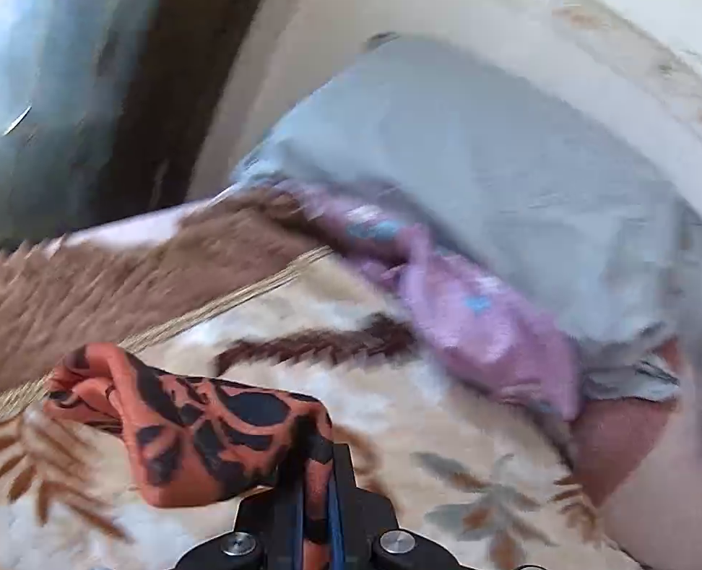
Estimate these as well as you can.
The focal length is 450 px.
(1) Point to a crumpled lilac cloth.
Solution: (x=482, y=321)
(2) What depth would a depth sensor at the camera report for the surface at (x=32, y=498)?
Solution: 177 mm
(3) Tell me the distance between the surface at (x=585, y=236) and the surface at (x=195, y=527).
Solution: 511 mm
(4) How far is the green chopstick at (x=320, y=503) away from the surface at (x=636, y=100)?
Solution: no green chopstick in view
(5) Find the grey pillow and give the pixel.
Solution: (x=490, y=184)
